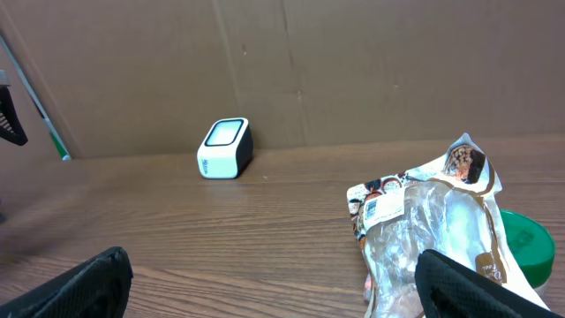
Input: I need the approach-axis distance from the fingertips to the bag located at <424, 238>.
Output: Around 109 mm.
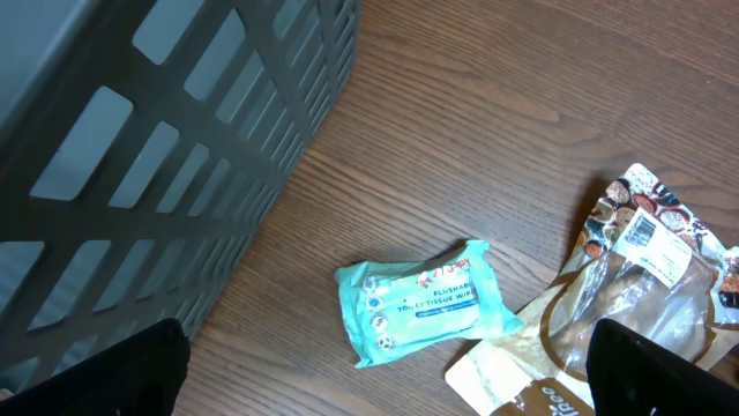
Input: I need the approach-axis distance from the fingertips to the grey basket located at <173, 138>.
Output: Around 54 mm.
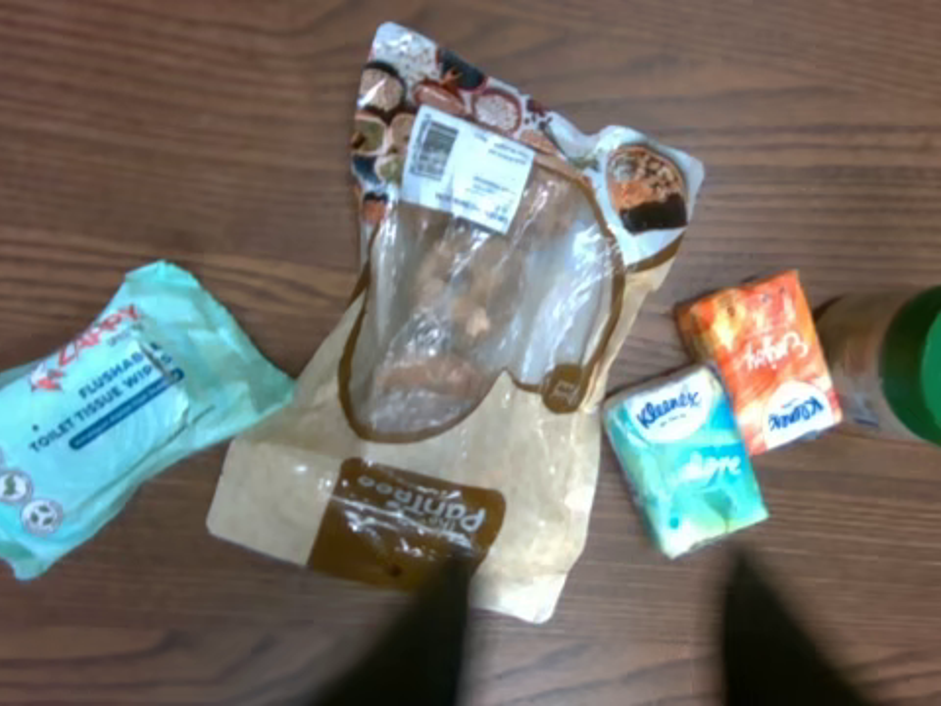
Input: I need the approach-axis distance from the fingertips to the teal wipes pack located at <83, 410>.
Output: Around 130 mm.
